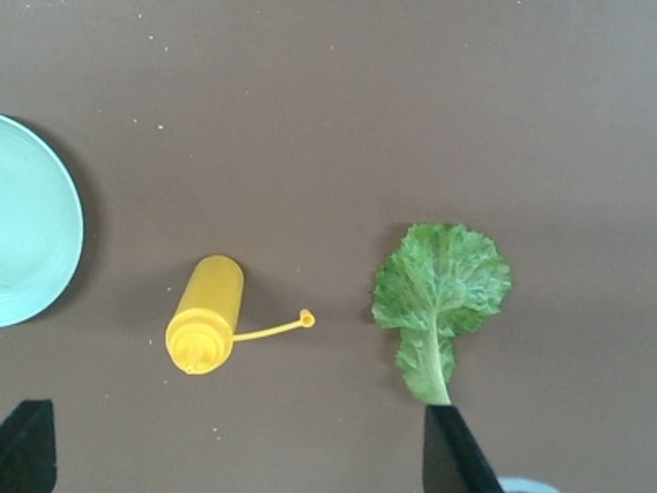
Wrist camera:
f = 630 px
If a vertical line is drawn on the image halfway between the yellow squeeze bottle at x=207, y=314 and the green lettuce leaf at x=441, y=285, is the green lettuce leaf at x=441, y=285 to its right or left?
right
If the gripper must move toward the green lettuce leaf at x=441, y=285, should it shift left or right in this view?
right
